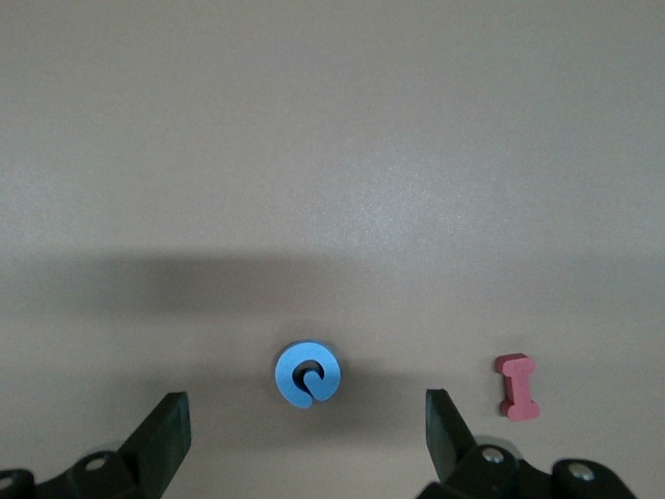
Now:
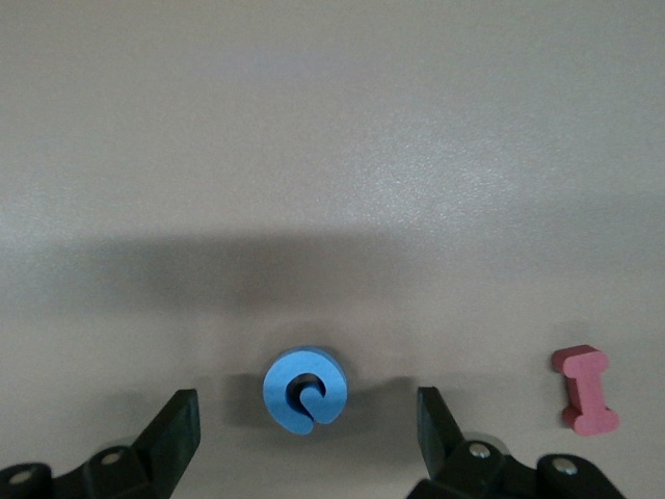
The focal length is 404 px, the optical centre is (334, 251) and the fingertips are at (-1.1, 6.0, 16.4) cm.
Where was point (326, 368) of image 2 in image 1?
[326, 357]
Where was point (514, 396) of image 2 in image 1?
[466, 389]
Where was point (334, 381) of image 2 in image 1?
[331, 367]
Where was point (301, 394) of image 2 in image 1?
[305, 376]
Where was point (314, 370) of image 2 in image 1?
[316, 358]
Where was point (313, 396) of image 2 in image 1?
[314, 378]
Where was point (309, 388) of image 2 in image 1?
[311, 372]
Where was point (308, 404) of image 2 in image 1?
[309, 385]
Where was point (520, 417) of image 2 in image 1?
[469, 406]
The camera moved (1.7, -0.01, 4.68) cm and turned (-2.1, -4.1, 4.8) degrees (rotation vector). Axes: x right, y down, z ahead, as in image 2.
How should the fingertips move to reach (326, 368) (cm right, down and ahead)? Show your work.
Match in image 1: (326, 357)
Lens distortion: small
With the camera's turn undone = (326, 357) rotated by (2.1, 4.1, -4.8) degrees = (363, 341)
Parallax in x = 363 - 326 = 37 px
Pixels from centre = 363 - 334 = 29 px
Depth = (focal length × move right - pixels from centre × move ahead) / parallax = (404 × 1.7 - 29 × 4.68) / 37 = (686.8 - 135.72) / 37 = 551.08 / 37 = 14.9 cm
Right of the camera = (x - centre x) × depth / focal length = (326 - 334) × 14.9 / 404 = -0.3 cm
Down from the camera = (y - centre y) × depth / focal length = (368 - 251) × 14.9 / 404 = 4.3 cm
Offset = (right, down, depth) - fingertips = (-0.3, 4.3, 14.9) - (-1.1, 6.0, 16.4) = (0.8, -1.7, -1.5) cm
Is that point where the fingertips would close? maybe
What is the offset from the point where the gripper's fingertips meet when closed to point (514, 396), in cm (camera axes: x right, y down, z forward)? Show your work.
Match in image 1: (466, 389)
Lens distortion: small
With the camera's turn undone = (466, 389) rotated by (2.1, 4.1, -4.8) degrees = (508, 363)
Parallax in y = 363 - 396 = -33 px
Pixels from centre = 363 - 251 = 112 px
Depth = (focal length × move down - pixels from centre × move ahead) / parallax = (404 × (-0.01) - 112 × 4.68) / (-33) = (-4.04 - 524.16) / (-33) = -528.2 / (-33) = 16.0 cm
Right of the camera = (x - centre x) × depth / focal length = (514 - 334) × 16.0 / 404 = 7.1 cm
Down from the camera = (y - centre y) × depth / focal length = (396 - 251) × 16.0 / 404 = 5.7 cm
Offset = (right, down, depth) - fingertips = (7.1, 5.7, 16.0) - (-1.1, 6.0, 16.4) = (8.2, -0.3, -0.4) cm
Is that point where the fingertips would close? no
